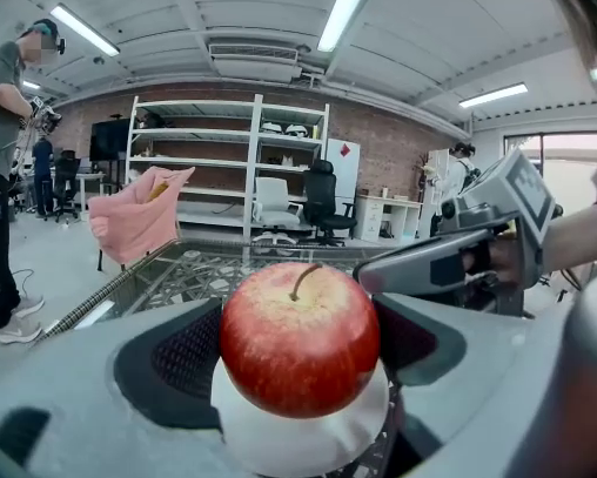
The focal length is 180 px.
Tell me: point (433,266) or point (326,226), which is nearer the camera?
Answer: point (433,266)
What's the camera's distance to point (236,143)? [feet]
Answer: 8.8 ft
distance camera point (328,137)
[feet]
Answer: 9.5 ft
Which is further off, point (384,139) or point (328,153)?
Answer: point (384,139)
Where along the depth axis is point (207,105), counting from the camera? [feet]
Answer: 6.4 ft
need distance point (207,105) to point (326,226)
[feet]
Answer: 7.9 ft
